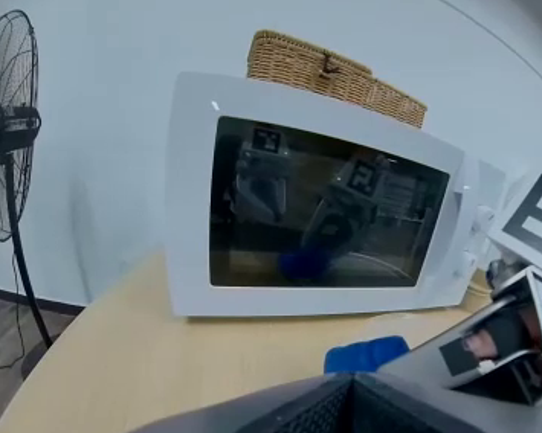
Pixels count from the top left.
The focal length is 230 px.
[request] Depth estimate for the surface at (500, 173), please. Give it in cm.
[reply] 23.2 centimeters
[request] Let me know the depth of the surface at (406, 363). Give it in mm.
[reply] 102 millimeters
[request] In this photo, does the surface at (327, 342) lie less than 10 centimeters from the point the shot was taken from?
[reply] No
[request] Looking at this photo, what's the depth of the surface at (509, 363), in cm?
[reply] 6.1 centimeters
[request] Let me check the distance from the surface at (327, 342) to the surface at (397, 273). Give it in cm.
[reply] 13.0 centimeters
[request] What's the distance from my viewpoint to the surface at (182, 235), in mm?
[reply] 232 millimeters
